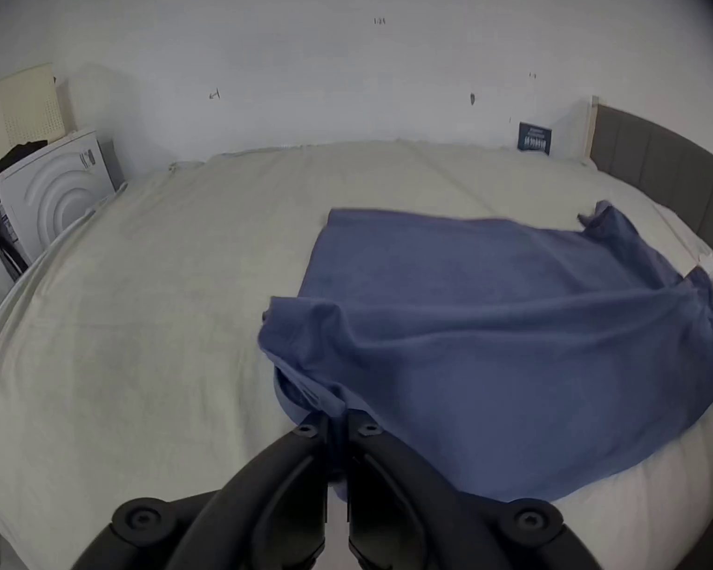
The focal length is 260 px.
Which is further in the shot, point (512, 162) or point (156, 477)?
point (512, 162)

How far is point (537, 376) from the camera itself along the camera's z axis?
0.512 ft

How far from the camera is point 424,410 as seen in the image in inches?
5.76

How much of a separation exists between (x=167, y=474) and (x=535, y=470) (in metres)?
0.229

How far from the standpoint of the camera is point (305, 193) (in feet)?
1.369

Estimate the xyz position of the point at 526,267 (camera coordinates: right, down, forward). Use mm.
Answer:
(182, -20, 249)

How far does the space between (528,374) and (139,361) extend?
31.4 cm

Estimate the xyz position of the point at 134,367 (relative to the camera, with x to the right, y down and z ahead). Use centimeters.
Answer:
(-19.3, 7.1, 16.9)

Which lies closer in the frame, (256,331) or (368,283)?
(256,331)

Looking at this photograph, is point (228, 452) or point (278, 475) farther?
point (228, 452)

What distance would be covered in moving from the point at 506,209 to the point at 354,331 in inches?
13.22

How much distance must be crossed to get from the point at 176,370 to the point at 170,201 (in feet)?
1.548

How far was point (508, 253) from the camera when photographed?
26.7 cm

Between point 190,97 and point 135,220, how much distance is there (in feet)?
2.448

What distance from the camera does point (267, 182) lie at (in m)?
0.482

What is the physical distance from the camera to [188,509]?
42 millimetres

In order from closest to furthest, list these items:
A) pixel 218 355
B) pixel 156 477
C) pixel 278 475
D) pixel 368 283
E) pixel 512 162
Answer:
1. pixel 278 475
2. pixel 156 477
3. pixel 218 355
4. pixel 368 283
5. pixel 512 162

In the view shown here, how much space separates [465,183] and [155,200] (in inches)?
26.78

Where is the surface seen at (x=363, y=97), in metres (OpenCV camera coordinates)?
(0.039, -0.686, 0.821)

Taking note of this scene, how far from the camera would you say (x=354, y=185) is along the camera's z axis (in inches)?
17.15

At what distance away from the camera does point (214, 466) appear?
0.122 m

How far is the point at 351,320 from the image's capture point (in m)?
0.192

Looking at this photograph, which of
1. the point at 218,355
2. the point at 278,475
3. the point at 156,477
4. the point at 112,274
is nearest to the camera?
the point at 278,475
